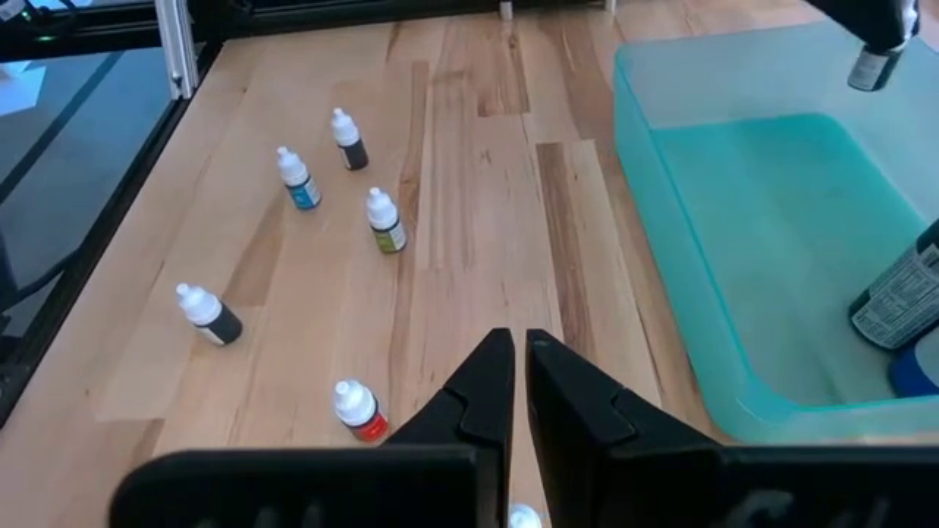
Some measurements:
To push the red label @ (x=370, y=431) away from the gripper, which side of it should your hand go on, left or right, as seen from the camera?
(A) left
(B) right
(B)

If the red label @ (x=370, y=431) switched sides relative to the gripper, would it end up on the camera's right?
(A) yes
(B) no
(A)

